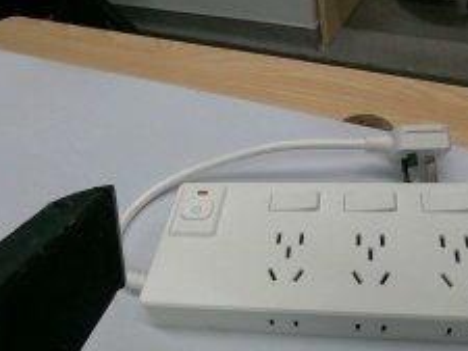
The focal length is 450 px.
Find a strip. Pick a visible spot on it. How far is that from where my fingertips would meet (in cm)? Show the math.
Where the fingertips would meet: pixel (326, 196), depth ≈ 11.2 cm
Strip: pixel (360, 258), depth ≈ 23.7 cm
Forward = object depth − fingertip depth = 23.7 − 11.2 = 12.5 cm
Right of the fingertips ≈ 2.8 cm
Down from the fingertips ≈ 4.0 cm
Straight-line distance = √(forward² + right² + down²) = √(12.5² + 2.8² + 4.0²) = 13.4 cm
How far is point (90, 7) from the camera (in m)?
1.482
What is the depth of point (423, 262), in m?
0.232
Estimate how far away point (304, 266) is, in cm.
23.8
